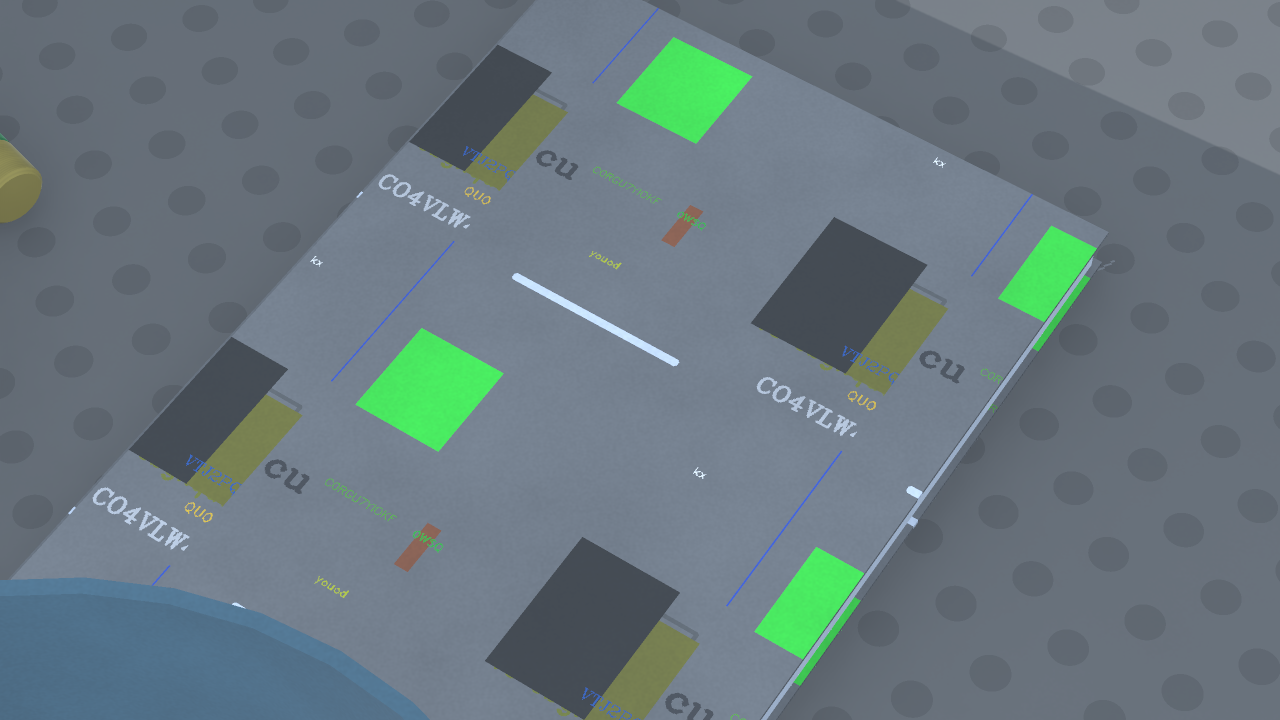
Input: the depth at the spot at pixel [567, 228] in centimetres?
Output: 61.5 centimetres.
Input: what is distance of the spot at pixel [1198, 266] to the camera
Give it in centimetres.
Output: 62.4 centimetres.
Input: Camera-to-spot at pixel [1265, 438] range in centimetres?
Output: 59.9 centimetres.
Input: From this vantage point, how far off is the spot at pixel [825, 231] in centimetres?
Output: 61.5 centimetres.
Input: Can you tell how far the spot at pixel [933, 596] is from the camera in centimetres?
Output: 57.7 centimetres.
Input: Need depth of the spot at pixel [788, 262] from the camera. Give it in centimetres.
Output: 61.0 centimetres.
